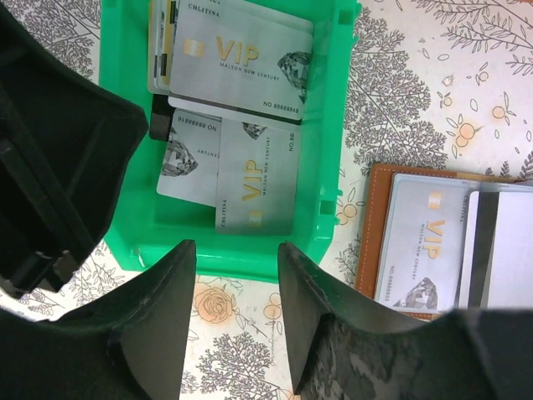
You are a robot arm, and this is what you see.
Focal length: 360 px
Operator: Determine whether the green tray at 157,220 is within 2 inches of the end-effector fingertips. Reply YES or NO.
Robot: NO
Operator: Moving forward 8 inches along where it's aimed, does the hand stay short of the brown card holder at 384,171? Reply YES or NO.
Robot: NO
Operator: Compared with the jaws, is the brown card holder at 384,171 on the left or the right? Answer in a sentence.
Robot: The lateral correction needed for the brown card holder at 384,171 is to the right.
